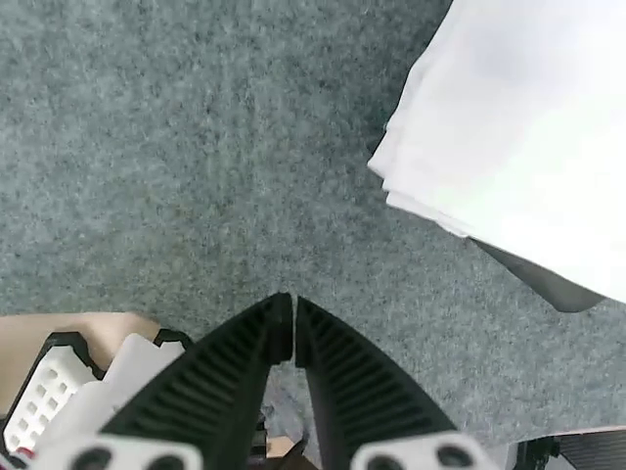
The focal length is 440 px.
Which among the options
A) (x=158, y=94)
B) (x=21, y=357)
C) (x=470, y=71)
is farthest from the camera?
(x=21, y=357)

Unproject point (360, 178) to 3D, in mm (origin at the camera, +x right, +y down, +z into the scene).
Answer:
(20, -30, 229)

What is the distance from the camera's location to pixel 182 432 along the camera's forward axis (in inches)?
3.17

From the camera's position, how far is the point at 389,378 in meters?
0.10

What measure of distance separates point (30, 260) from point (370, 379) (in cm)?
19.7

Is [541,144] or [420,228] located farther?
[420,228]

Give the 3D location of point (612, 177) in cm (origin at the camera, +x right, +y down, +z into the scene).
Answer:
(12.5, -2.5, 19.1)

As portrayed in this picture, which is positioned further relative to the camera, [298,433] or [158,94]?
[298,433]

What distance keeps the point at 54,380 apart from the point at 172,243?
0.297 ft

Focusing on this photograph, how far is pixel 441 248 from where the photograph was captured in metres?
0.25

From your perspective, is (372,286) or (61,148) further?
(372,286)

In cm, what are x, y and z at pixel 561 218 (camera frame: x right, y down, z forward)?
(10.3, -0.7, 19.1)

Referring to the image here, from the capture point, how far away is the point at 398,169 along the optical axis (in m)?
0.18

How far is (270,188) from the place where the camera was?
0.726 feet

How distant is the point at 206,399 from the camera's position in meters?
0.09

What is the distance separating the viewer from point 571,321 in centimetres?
27.4

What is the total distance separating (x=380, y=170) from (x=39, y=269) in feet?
0.57

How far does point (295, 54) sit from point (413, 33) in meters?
0.06

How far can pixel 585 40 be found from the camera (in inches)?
6.94

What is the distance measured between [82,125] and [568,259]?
0.23 meters

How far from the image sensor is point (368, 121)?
22.3cm

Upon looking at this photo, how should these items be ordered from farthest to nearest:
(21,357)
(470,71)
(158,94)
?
(21,357) → (158,94) → (470,71)

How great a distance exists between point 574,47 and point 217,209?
0.17 metres
